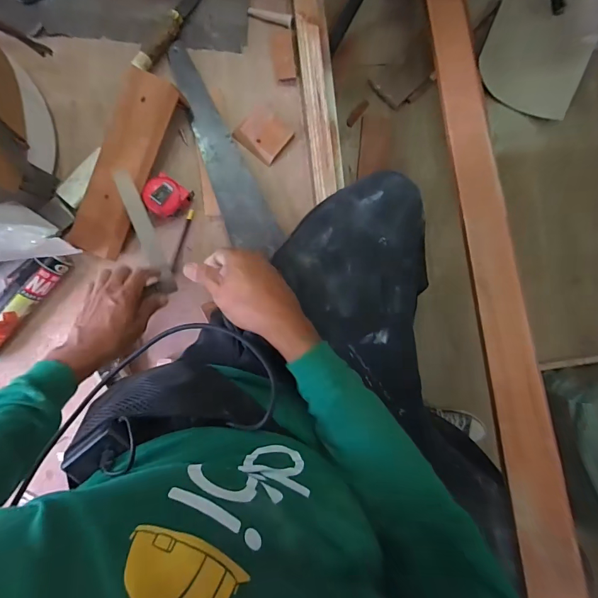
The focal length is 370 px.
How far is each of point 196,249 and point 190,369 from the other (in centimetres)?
27.9

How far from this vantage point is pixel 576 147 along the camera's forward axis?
988 mm

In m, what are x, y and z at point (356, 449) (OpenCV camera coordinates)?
(0.056, 0.146, 0.359)

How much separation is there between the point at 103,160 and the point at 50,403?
37.8 cm

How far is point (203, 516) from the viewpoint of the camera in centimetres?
21.9

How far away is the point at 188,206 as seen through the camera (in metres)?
0.604

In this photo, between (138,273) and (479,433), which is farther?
(479,433)

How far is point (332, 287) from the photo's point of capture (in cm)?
49.1

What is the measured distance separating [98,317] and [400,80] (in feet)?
3.105

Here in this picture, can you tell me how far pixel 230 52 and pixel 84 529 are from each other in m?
0.685

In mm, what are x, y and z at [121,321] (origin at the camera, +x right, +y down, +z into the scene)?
(-229, 29, 477)

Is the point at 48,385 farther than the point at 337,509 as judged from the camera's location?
Yes

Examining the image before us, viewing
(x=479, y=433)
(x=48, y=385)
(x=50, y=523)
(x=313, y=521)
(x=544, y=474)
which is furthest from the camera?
(x=479, y=433)

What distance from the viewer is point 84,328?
18.35 inches

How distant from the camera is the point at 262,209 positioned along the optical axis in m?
0.608

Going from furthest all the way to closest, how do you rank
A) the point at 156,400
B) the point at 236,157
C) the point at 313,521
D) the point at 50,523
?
1. the point at 236,157
2. the point at 156,400
3. the point at 313,521
4. the point at 50,523

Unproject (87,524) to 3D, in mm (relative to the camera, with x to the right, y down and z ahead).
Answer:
(-106, 113, 185)

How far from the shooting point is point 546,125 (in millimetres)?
1026

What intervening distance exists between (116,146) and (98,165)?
0.043m

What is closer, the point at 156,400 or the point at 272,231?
the point at 156,400

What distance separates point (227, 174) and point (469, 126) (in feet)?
1.399

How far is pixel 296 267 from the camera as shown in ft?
1.627

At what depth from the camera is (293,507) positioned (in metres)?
0.283
